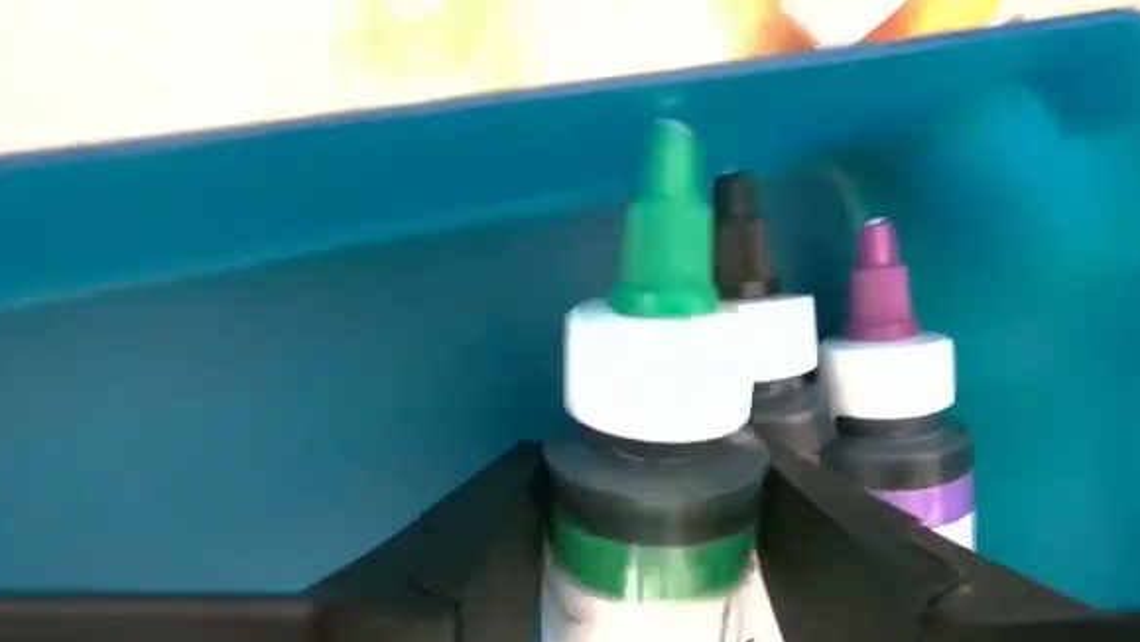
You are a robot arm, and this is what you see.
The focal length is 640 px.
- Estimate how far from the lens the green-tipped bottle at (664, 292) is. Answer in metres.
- That's 0.083 metres.
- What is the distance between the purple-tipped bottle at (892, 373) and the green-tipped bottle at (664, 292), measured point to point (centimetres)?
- Somewhere around 6.0 centimetres.
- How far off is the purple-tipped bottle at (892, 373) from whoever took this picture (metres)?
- I'd estimate 0.119 metres.
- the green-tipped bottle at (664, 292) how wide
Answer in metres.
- About 0.012 metres.
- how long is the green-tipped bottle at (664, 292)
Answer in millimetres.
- 26 millimetres, roughly.
